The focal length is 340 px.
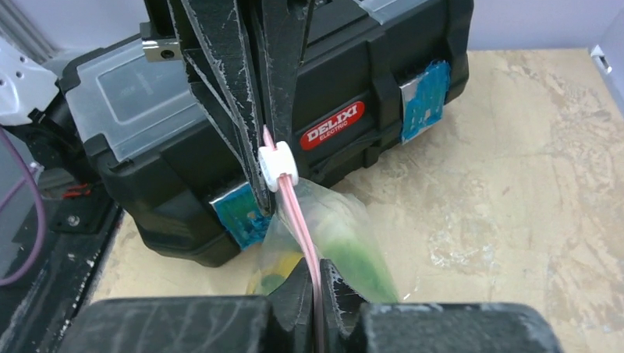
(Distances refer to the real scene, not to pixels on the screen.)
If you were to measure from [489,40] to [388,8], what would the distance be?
358mm

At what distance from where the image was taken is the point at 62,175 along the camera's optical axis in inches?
18.13

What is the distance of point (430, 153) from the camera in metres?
0.474

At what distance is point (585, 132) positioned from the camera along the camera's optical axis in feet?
1.523

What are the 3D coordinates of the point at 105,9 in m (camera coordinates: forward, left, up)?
(0.615, 0.369, 0.299)

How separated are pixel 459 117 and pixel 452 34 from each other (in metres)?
0.184

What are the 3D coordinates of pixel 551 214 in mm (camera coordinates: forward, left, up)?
(406, -296, -47)

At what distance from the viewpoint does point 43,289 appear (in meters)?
0.422

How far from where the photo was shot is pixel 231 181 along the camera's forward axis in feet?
1.019

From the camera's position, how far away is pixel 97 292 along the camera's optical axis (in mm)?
419

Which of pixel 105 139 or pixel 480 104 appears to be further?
pixel 480 104

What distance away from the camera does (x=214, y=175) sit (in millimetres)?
297

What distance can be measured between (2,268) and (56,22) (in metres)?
0.462

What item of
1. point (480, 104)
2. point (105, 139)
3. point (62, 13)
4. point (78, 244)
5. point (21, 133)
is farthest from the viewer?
point (62, 13)

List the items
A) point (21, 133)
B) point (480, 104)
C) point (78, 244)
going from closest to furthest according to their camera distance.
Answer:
point (21, 133), point (78, 244), point (480, 104)

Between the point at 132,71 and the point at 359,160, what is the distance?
10.73 inches

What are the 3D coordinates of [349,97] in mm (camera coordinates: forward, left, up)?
(332, -37, 77)

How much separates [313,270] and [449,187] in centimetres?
37.5

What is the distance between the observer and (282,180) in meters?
0.126

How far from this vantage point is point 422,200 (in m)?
0.436

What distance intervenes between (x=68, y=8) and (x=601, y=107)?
903 millimetres

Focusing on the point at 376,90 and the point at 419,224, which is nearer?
the point at 376,90

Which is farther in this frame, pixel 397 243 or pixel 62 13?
pixel 62 13
